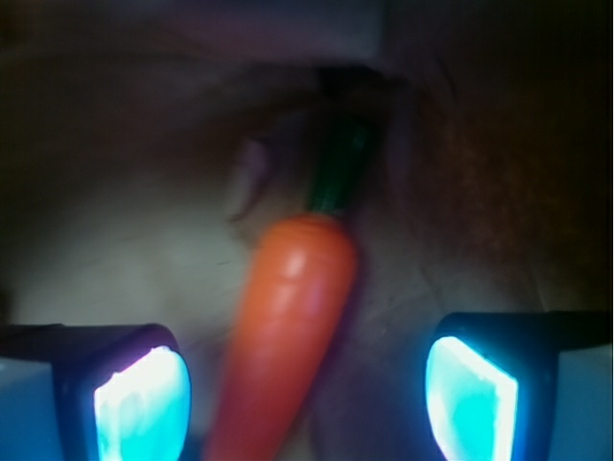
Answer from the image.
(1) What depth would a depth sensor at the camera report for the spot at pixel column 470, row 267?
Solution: ~10.6cm
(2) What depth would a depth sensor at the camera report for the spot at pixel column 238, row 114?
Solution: ~12.1cm
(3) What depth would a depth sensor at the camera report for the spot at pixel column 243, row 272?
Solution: ~11.4cm
